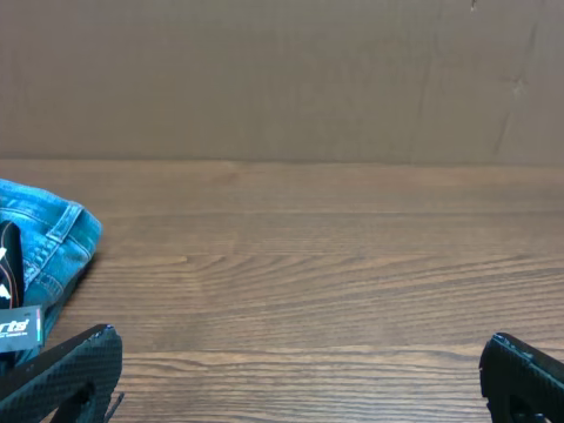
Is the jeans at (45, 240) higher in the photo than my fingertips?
Yes
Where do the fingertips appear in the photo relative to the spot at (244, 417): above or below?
Above
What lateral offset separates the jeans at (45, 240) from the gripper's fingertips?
8.3 in to the left
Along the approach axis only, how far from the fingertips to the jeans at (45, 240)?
Around 7.7 in
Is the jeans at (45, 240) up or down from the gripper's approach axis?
Down
